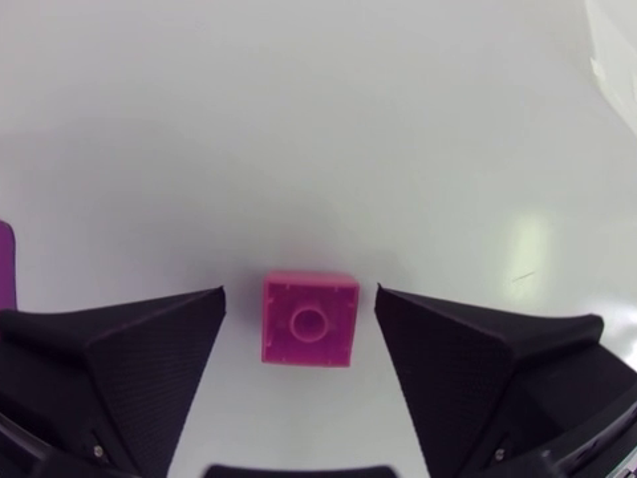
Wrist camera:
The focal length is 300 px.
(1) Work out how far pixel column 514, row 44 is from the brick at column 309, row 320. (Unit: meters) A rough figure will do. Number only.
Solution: 0.18
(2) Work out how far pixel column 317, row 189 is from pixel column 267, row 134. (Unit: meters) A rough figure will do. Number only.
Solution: 0.03
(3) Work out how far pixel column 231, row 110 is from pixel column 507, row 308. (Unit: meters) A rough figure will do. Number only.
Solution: 0.16
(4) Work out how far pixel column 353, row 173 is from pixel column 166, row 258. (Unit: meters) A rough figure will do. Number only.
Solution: 0.09
